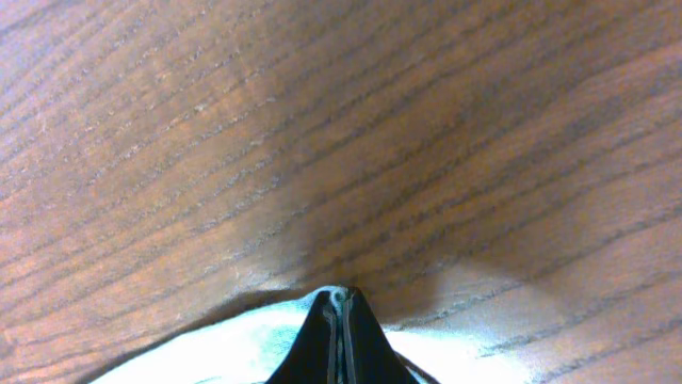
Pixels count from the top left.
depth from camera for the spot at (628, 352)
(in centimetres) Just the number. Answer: 8.3
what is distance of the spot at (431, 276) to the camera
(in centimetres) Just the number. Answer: 9.1
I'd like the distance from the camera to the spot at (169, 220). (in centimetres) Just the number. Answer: 10.6
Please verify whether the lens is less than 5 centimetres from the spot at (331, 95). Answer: No
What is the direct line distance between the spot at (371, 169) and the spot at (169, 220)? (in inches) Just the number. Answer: 2.5
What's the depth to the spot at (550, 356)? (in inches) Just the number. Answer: 3.4
